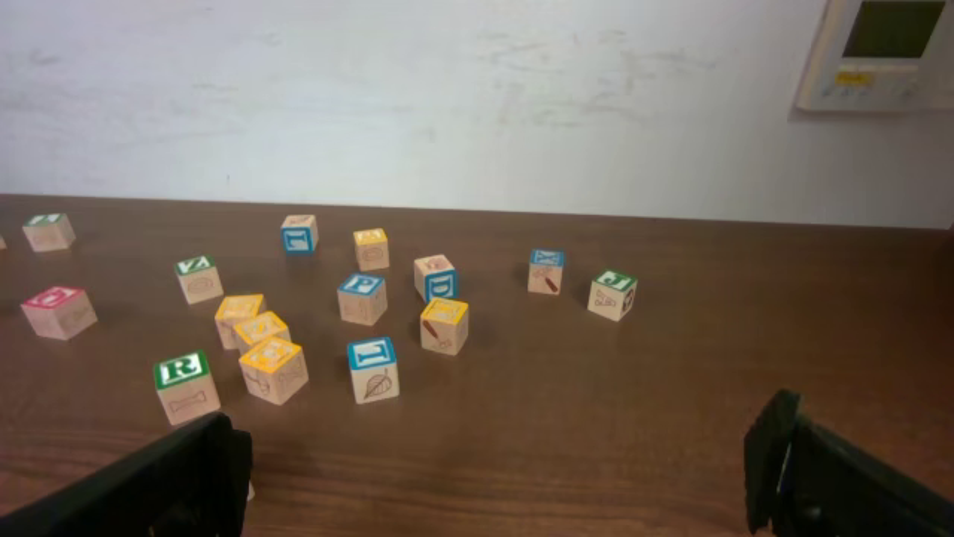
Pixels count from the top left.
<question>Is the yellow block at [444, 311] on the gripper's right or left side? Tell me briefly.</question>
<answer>The yellow block at [444, 311]? left.</answer>
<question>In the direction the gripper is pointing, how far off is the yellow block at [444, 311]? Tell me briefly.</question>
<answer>About 10 inches along the axis.</answer>
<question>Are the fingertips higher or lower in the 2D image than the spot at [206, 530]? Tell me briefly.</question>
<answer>The fingertips are higher in the 2D image.</answer>
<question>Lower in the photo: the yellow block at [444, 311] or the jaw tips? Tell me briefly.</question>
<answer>In the photo, the jaw tips appear lower than the yellow block at [444, 311].</answer>
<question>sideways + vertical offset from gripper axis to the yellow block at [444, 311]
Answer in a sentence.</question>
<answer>Go 1 inch to the left and 5 inches down.</answer>
